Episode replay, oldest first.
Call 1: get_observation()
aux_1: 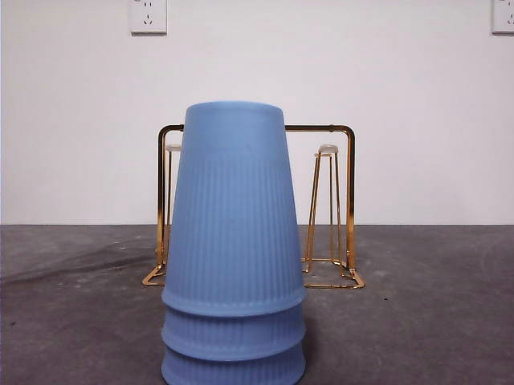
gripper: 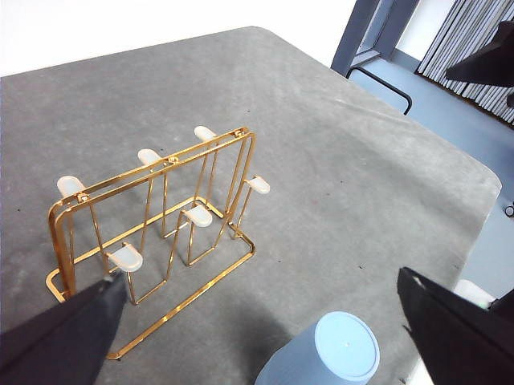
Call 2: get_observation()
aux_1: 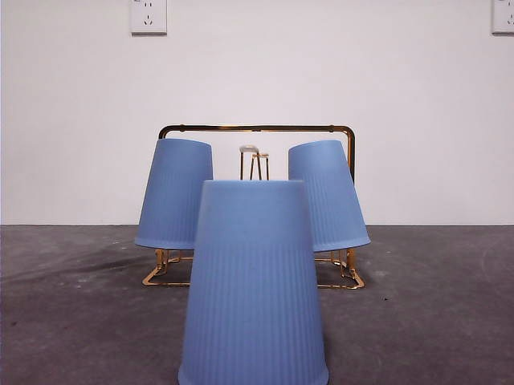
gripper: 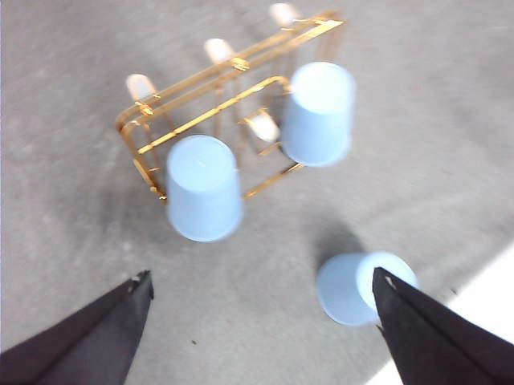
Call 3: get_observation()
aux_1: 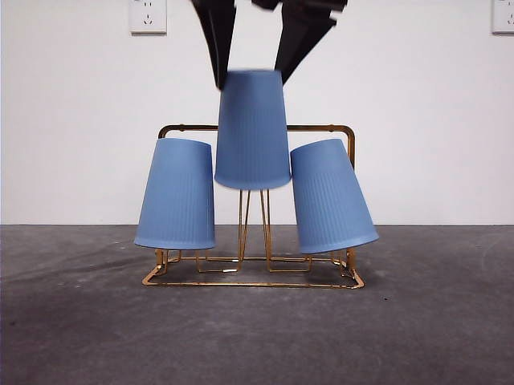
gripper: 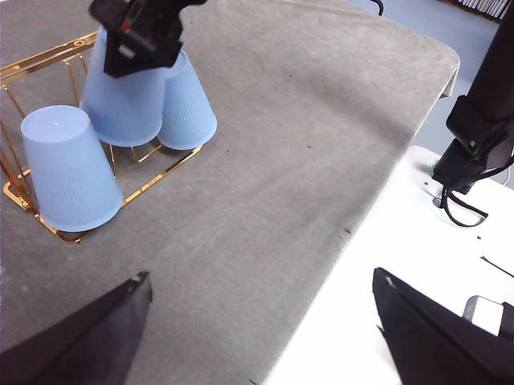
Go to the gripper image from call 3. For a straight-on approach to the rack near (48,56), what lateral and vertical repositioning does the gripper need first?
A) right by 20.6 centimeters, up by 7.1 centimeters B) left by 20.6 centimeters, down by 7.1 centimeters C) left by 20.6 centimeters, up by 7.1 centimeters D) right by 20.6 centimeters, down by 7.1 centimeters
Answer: C) left by 20.6 centimeters, up by 7.1 centimeters
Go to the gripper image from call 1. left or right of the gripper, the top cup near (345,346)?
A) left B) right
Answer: B) right
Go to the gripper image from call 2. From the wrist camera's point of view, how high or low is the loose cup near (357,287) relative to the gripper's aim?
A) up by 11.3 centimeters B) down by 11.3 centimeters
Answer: B) down by 11.3 centimeters
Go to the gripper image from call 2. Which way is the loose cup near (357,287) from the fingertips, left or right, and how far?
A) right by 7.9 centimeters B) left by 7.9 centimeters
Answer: A) right by 7.9 centimeters
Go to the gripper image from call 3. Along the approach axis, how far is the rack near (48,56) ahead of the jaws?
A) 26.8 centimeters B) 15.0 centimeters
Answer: A) 26.8 centimeters
